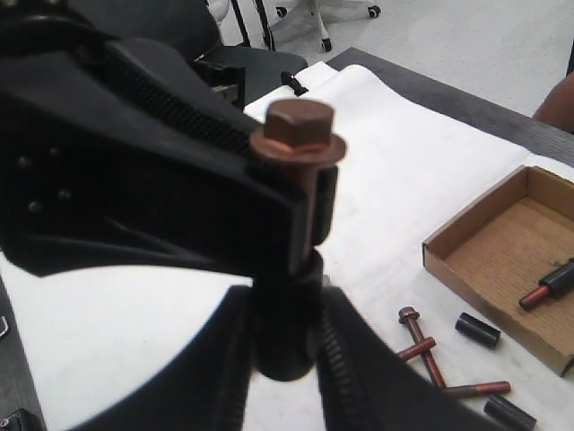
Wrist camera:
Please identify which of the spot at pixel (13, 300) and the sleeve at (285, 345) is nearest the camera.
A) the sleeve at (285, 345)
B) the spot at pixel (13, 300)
A
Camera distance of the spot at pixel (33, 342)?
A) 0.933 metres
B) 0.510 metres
B
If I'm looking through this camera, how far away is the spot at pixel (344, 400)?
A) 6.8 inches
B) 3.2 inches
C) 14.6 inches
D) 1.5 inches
B
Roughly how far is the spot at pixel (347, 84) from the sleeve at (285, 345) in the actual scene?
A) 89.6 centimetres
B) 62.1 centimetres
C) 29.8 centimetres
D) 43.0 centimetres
B
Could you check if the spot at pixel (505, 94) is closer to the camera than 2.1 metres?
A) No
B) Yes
B
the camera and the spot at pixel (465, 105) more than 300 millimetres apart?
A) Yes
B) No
A
